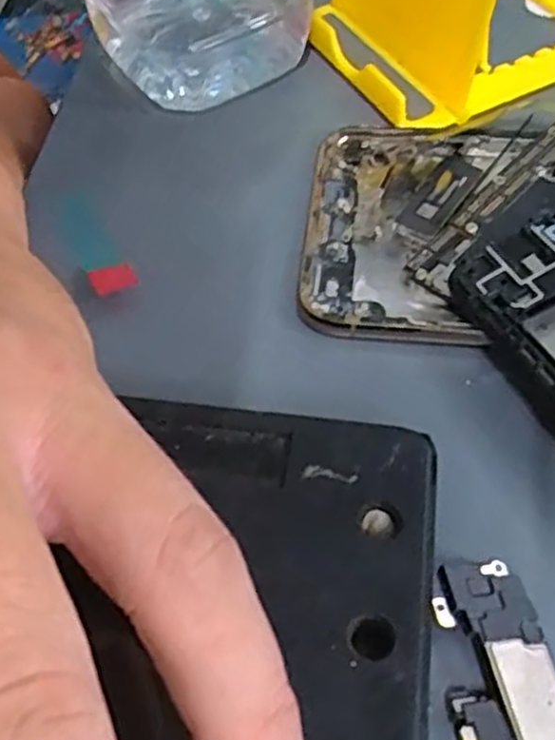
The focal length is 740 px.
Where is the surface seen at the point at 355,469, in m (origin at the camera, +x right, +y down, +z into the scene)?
(0.014, 0.018, 0.137)

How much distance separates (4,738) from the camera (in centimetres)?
7.2

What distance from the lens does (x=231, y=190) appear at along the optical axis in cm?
20.4

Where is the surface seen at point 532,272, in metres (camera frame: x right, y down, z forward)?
(0.056, -0.021, 0.164)

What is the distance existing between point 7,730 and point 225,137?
0.177 meters

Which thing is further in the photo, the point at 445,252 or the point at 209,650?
the point at 445,252

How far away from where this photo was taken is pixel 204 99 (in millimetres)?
222

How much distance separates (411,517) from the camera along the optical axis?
0.428 feet

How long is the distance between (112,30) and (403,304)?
4.93 inches

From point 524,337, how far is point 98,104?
15.1 cm

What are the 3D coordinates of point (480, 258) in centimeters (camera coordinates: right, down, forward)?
(4.6, -2.5, 16.8)

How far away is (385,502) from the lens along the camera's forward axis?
13.3cm

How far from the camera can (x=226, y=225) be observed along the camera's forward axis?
0.196 metres

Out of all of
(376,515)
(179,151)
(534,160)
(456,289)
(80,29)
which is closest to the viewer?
(376,515)

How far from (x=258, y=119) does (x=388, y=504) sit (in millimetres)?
134

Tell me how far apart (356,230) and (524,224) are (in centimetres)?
4.1

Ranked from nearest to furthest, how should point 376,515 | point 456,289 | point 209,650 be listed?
point 209,650
point 376,515
point 456,289

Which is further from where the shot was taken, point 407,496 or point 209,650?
point 407,496

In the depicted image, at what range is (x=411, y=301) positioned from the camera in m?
0.176

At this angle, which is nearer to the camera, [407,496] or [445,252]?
[407,496]

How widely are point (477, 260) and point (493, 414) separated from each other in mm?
35

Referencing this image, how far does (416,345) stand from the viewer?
17.1cm

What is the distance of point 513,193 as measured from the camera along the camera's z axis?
7.21 inches
